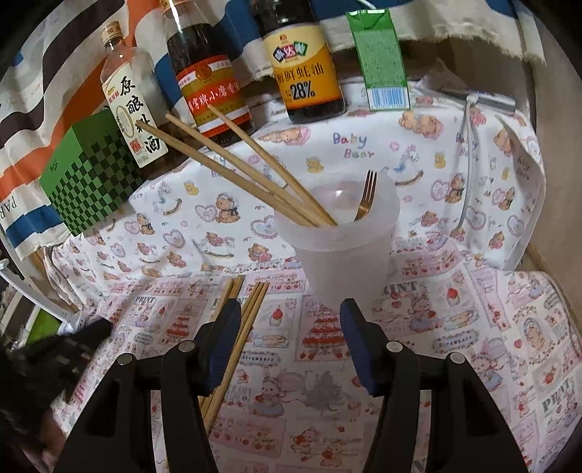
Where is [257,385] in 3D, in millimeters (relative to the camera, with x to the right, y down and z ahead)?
(-29, 121, 164)

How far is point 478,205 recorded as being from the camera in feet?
0.620

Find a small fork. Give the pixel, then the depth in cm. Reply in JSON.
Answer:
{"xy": [366, 197], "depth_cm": 18.7}

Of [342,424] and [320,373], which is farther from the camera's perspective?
[320,373]

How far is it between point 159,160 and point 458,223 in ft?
1.266

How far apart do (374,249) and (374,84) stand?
154 millimetres

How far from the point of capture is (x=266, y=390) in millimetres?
159

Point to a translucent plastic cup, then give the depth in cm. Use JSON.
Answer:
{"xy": [342, 251], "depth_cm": 13.7}

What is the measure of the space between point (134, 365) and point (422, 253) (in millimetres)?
267

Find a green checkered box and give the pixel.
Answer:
[91,171]

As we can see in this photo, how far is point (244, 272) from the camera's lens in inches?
11.22

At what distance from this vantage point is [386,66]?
0.139 metres

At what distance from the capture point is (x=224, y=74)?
174 mm

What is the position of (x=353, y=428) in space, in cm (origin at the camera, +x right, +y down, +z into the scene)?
(4.5, 13.2, 11.6)

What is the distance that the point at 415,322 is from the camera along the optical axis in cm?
16.7

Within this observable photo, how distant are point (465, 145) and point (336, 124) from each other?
144 mm

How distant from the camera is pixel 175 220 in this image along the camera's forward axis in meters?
0.256

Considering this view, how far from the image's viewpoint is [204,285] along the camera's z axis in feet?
0.941

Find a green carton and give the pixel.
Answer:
[382,55]

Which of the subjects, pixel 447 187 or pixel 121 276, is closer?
pixel 447 187

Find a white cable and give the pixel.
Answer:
(469, 153)
